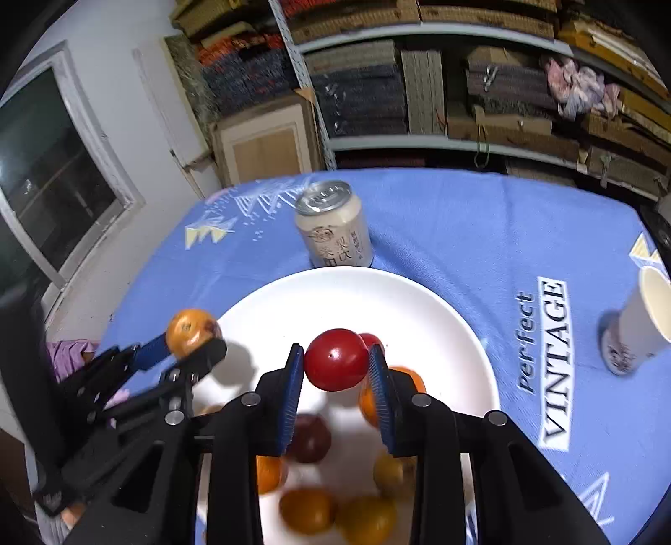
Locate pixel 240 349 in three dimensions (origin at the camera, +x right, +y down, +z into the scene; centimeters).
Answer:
(-9.1, 6.0, 22.7)

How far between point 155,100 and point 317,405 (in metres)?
1.496

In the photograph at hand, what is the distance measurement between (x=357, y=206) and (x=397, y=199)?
0.126 m

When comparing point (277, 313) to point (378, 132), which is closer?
point (277, 313)

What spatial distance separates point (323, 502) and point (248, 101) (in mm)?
1538

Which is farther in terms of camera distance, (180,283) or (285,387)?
(180,283)

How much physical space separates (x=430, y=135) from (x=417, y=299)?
1.053 metres

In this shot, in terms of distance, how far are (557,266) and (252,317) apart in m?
0.326

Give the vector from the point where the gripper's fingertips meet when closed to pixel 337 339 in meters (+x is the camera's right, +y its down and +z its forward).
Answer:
(-0.001, -0.011, -0.007)

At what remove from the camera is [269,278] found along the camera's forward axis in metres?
0.300

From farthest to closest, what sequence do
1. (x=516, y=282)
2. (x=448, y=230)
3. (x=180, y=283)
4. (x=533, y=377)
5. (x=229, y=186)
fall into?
(x=229, y=186)
(x=180, y=283)
(x=448, y=230)
(x=516, y=282)
(x=533, y=377)

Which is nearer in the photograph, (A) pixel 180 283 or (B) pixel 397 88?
(A) pixel 180 283

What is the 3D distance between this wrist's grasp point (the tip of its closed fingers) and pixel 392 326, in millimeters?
90

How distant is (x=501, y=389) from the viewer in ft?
0.521

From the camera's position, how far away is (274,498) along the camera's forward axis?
0.465 ft

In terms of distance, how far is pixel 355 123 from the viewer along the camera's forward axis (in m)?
1.004

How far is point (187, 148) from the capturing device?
108.1 centimetres

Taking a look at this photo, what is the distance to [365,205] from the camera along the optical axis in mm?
327

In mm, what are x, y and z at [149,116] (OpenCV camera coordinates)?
(-934, -844, 807)

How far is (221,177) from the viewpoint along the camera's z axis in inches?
50.98

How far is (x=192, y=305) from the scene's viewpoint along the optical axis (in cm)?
30.6

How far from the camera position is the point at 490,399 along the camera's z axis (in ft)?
0.434

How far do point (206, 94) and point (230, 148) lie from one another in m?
0.432

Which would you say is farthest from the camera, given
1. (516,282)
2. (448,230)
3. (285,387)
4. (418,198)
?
(418,198)

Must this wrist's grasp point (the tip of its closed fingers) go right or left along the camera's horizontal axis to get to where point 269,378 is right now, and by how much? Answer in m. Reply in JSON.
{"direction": "left", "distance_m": 0.027}

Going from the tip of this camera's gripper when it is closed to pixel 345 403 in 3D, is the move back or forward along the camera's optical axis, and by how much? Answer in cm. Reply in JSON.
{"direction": "forward", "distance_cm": 5.5}

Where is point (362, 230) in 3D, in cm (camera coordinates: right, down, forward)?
(2.4, -5.2, 23.6)
